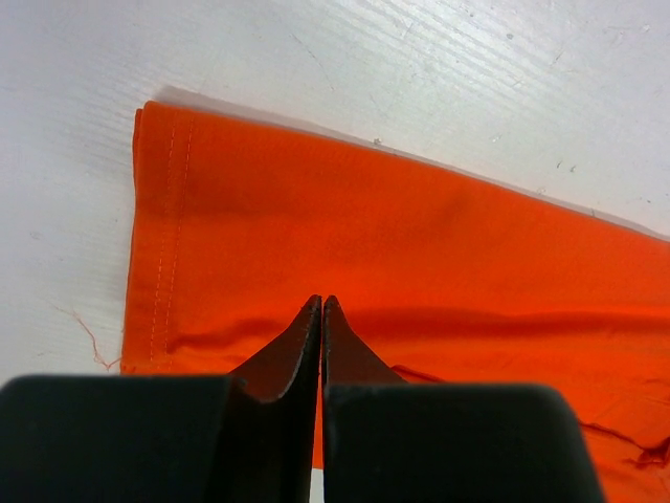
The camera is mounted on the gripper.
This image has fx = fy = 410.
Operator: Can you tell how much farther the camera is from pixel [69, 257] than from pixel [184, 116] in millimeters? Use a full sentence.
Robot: From the viewpoint, pixel [69, 257] is farther than pixel [184, 116] by approximately 27 mm.
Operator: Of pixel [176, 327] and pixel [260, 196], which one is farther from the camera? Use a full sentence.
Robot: Of pixel [260, 196] and pixel [176, 327], the more distant from the viewpoint is pixel [176, 327].
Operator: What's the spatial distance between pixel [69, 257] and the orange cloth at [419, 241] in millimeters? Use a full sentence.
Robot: Measured point to point, pixel [69, 257] and the orange cloth at [419, 241] are 160 mm apart.
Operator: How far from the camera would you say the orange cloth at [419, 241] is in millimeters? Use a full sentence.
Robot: The orange cloth at [419, 241] appears at a camera distance of 196 mm.
